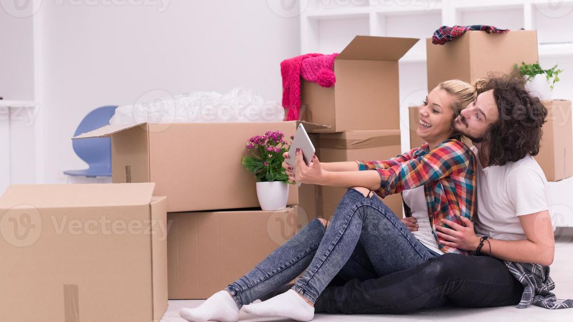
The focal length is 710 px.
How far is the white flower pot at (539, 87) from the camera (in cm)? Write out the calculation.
Opposite edges: (527, 89), (551, 89)
Real size: about 9.8 cm
Size in the image = 551 - 527 = 24 px
Distance from the camera = focal length * real size / size in the image = 710 * 9.8 / 24 = 289.9 cm
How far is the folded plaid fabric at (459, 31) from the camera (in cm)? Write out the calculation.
Opposite edges: (432, 43), (508, 29)
Real size: about 30.4 cm
Size in the image = sqrt((508 - 432)^2 + (43 - 29)^2) = 77 px
Distance from the camera = focal length * real size / size in the image = 710 * 30.4 / 77 = 280.3 cm
